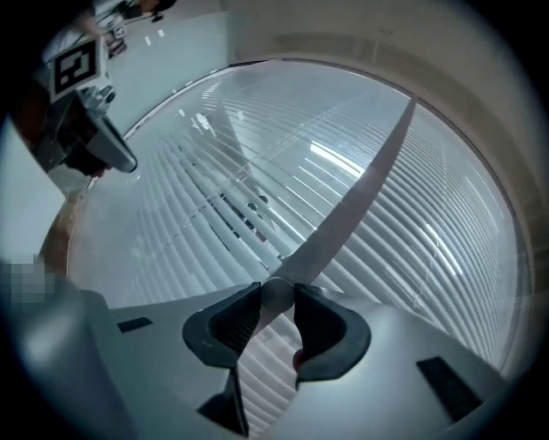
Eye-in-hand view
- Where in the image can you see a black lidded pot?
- can't see any black lidded pot
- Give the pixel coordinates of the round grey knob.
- (276,296)
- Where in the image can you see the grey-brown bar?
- (352,206)
